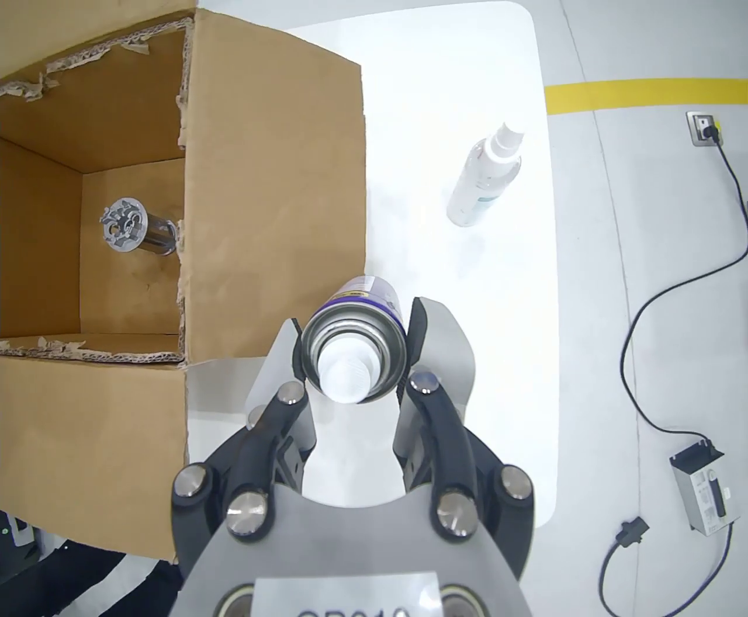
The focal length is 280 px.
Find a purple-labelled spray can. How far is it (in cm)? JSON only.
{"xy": [363, 307], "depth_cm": 10.1}
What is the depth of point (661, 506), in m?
0.736
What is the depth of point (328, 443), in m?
0.321
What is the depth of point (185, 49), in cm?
17.4
